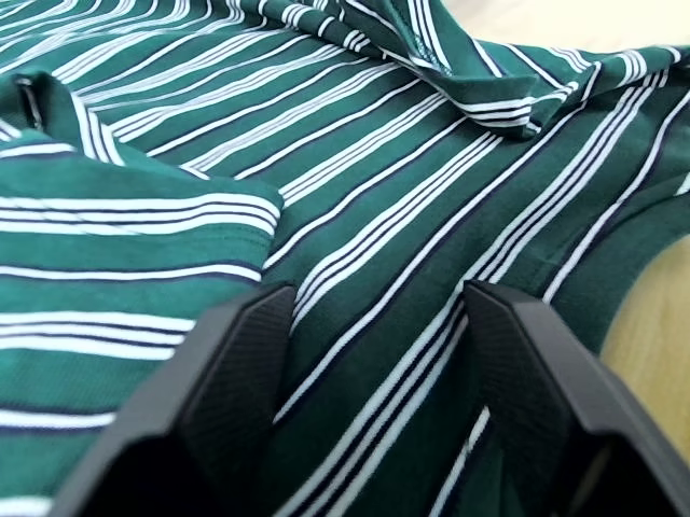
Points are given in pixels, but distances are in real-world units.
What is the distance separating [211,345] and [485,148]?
0.423 feet

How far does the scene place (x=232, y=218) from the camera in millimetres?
109

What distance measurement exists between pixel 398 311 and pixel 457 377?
0.03 metres

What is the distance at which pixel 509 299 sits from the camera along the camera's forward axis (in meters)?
0.07

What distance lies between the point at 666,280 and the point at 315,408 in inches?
4.87

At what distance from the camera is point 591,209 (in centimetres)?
11.6

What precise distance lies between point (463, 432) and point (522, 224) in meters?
0.07

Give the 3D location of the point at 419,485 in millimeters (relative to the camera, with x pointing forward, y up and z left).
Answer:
(80, -51, -16)

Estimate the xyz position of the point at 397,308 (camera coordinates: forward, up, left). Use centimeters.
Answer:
(9.9, -1.0, -1.3)

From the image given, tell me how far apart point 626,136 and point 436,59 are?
0.286ft

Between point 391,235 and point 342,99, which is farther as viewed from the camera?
point 342,99

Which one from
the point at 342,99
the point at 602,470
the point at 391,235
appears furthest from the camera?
the point at 342,99

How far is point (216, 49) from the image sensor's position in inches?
7.16

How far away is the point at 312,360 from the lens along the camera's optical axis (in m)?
0.09

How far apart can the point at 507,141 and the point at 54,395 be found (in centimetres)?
17.1

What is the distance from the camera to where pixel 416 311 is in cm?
9.9

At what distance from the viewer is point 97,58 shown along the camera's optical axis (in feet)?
0.55

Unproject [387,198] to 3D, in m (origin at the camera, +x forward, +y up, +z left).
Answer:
(0.124, 0.029, -0.013)

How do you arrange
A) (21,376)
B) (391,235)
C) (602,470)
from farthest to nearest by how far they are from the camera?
(391,235) > (21,376) > (602,470)

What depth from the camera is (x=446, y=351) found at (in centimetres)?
9.5

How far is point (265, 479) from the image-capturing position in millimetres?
76

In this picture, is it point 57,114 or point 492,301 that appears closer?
point 492,301
